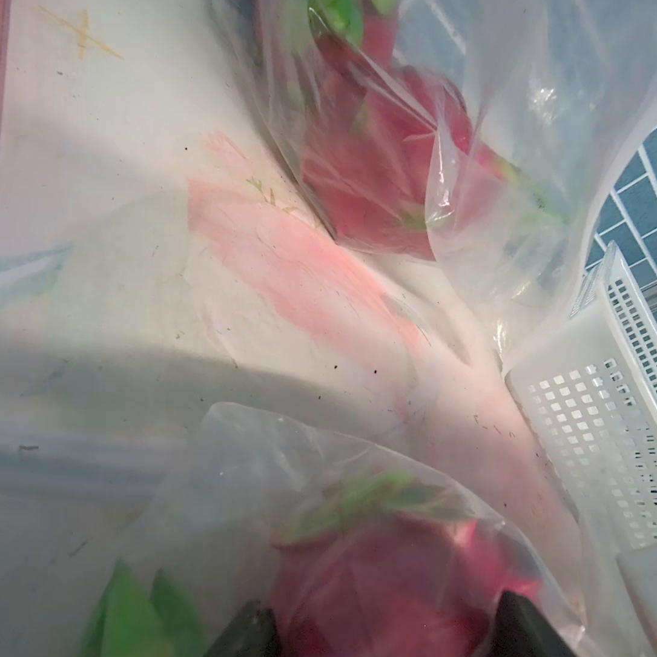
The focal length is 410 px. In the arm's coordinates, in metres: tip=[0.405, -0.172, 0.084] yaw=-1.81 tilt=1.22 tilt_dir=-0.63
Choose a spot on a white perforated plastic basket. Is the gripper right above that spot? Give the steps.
White perforated plastic basket: pixel (596, 384)
Where the gripper would land: (384, 604)
Offset right in the image ≈ 0.234 m
Offset up in the image ≈ 0.159 m
Image right, in the arm's axes = (cos(yaw), sin(yaw)) = (cos(-1.81), sin(-1.81)) = (-0.237, -0.972)
Image up, in the arm's axes = (-sin(yaw), cos(yaw)) = (0.972, -0.237)
Move = offset right × image right + offset up × image up = 0.234 × (-0.237, -0.972) + 0.159 × (0.972, -0.237) = (0.099, -0.265) m
New position = tip + move = (0.405, -0.172) + (0.099, -0.265) = (0.504, -0.437) m
Length of the move = √(0.099² + (-0.265)²) = 0.283 m
Lined up (within 0.02 m)? 0.283 ≥ 0.02, so no
